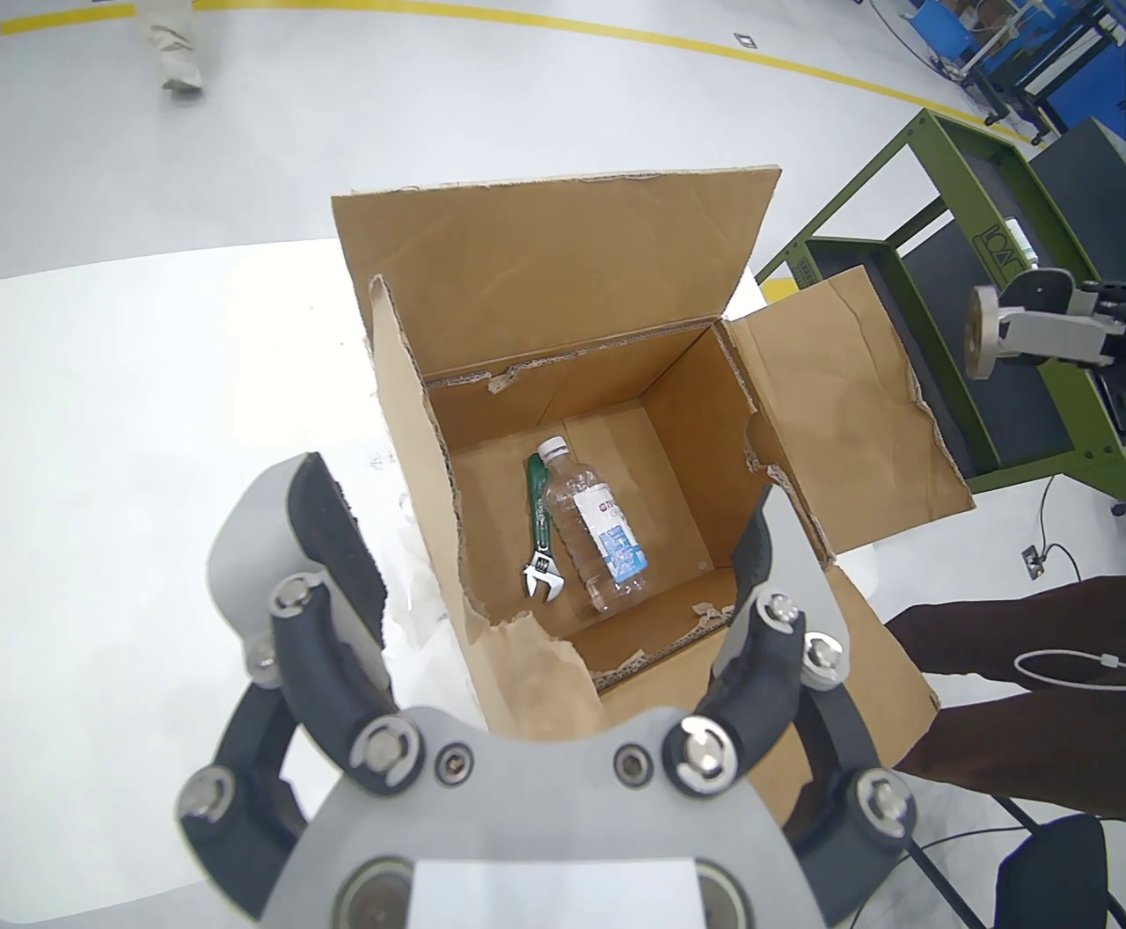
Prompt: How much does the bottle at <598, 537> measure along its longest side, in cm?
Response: 19.0 cm

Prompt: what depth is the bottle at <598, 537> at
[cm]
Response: 39.7 cm

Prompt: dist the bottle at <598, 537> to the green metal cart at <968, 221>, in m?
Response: 0.855 m

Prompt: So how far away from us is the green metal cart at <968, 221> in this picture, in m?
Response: 0.644 m

